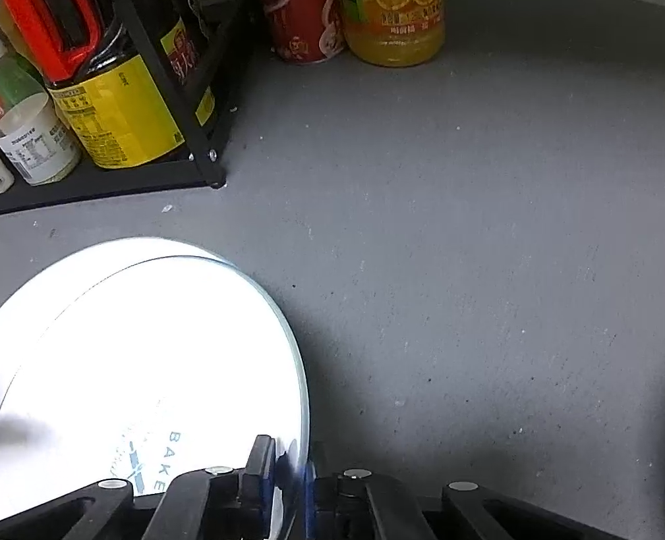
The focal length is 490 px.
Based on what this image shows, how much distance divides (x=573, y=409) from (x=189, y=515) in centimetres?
18.6

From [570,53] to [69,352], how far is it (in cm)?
41.4

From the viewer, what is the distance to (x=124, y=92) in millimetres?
251

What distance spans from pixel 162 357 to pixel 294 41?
0.278 m

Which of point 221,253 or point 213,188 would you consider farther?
point 213,188

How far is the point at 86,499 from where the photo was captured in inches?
2.89

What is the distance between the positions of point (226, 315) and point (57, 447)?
10.0 cm

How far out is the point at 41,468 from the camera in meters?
0.172

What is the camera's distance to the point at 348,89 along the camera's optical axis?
34.6cm

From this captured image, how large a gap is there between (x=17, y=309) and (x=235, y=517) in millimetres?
168

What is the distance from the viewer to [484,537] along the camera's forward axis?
0.065 m

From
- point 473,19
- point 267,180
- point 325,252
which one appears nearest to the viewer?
point 325,252

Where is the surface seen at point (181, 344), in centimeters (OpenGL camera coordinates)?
(-6.0, -2.9, -18.8)

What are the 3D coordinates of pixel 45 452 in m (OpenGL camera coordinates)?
(-0.126, -0.078, -0.176)

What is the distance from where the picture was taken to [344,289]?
0.250 m

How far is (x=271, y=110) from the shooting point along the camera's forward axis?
0.345 meters

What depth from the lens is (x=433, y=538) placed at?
0.217ft

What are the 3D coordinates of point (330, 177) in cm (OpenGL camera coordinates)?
(-0.1, 5.7, -29.6)

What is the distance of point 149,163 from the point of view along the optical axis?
294mm

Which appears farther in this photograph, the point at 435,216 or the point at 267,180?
the point at 267,180

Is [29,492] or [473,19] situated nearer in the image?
[29,492]

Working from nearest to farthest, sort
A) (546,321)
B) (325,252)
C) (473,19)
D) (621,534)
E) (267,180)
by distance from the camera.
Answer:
(621,534)
(546,321)
(325,252)
(267,180)
(473,19)

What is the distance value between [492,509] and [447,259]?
18.4 cm
